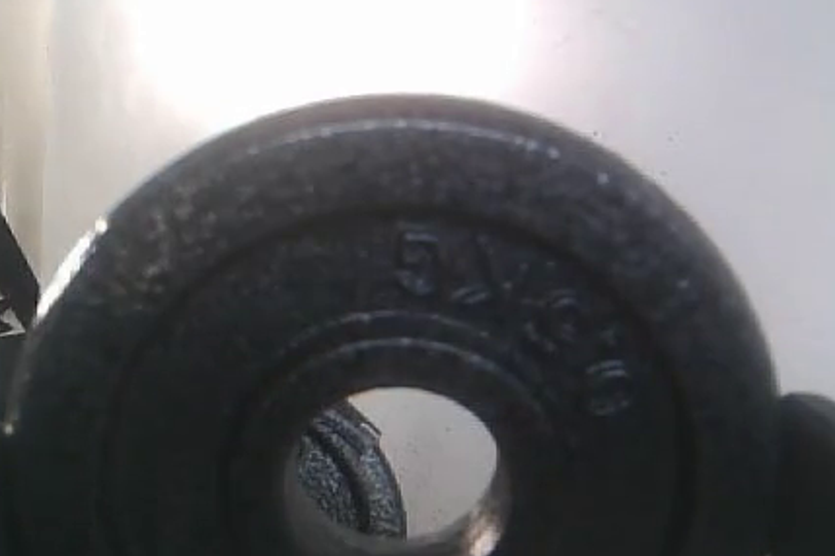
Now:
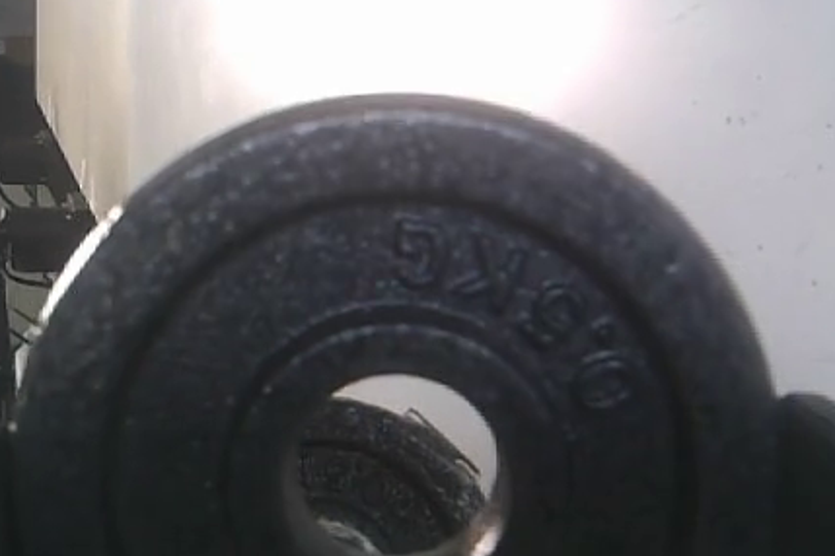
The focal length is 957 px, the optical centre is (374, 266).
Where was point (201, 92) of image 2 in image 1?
[123, 102]
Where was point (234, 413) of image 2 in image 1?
moved
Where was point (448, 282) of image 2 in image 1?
moved
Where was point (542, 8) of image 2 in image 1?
[445, 32]
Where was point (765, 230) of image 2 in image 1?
hidden
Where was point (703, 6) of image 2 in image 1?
[581, 36]
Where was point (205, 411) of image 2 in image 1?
moved
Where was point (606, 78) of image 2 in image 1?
[500, 96]
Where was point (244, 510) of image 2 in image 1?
moved
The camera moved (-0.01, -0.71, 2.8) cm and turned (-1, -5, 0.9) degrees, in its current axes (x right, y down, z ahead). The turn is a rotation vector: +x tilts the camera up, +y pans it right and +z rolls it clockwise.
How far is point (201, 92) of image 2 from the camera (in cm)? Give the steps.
In image 1: (123, 102)
Lens distortion: small
With the camera's turn undone = (123, 102) rotated by (1, 5, -0.9) degrees = (207, 91)
Disparity in x = 207 - 201 = 6 px, too small to triangulate
Depth by eye ≈ 73.1 cm
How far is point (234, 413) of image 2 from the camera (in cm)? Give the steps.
In image 1: it moved, so can't triangulate
Depth by eye ≈ 9.1 cm
